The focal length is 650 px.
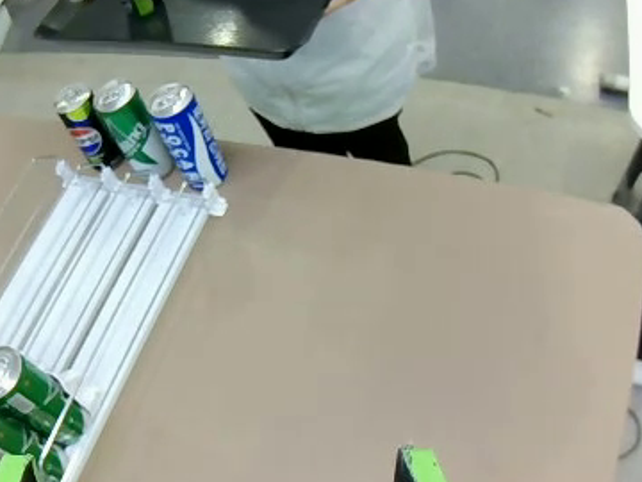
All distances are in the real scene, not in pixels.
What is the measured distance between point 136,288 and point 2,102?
7.251 feet

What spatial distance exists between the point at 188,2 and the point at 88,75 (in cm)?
196.6

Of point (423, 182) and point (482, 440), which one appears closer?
point (482, 440)

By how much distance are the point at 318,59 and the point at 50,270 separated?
1.493 ft

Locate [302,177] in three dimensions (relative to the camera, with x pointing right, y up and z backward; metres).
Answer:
(-0.021, 0.072, -0.739)

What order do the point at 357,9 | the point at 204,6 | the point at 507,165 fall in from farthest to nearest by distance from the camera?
the point at 507,165
the point at 357,9
the point at 204,6

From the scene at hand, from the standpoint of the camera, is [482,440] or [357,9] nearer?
[482,440]

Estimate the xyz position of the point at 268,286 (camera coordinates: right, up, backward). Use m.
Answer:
(-0.054, -0.047, -0.667)

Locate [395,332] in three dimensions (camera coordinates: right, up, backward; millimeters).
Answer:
(72, -87, -616)

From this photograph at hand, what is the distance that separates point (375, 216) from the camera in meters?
0.694

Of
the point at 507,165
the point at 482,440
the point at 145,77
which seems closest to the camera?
the point at 482,440

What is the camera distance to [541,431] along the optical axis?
0.537 m

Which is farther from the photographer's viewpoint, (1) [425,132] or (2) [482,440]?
(1) [425,132]

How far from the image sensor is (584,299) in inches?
23.65

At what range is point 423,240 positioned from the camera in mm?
667

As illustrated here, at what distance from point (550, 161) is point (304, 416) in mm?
1468

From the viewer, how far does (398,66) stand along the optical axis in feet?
3.087

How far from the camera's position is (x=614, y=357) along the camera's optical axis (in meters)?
0.562

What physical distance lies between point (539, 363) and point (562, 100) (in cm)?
157.6

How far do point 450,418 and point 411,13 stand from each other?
0.568 meters

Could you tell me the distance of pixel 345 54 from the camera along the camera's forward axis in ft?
2.840

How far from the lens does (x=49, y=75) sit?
98.54 inches

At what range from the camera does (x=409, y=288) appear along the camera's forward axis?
639 mm
